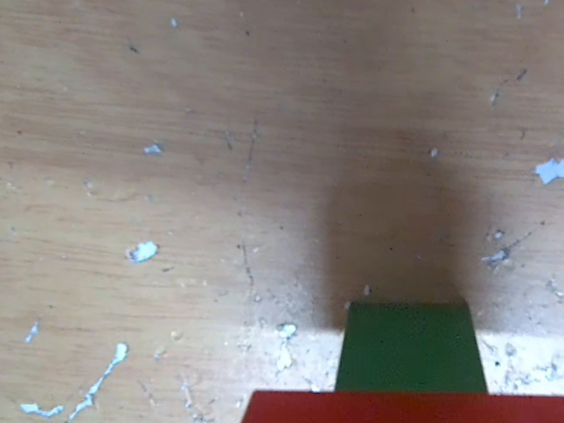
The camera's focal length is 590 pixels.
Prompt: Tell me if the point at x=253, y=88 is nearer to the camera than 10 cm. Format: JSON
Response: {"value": false}

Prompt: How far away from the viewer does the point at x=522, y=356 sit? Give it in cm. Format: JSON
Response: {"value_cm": 14.6}

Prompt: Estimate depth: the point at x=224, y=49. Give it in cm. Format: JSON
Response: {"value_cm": 13.6}

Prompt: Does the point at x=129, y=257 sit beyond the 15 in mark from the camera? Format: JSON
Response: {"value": false}

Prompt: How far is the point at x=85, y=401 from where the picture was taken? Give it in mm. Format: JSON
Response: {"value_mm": 172}

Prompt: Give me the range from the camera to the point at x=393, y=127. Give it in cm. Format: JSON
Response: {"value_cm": 13.5}

